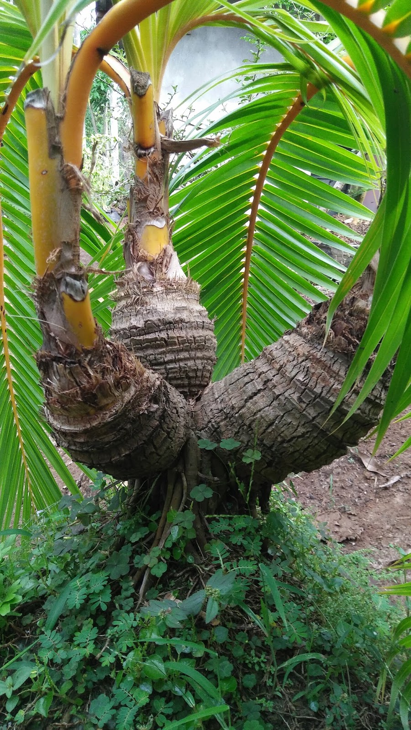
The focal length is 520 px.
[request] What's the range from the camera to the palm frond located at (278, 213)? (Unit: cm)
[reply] 170.4 cm
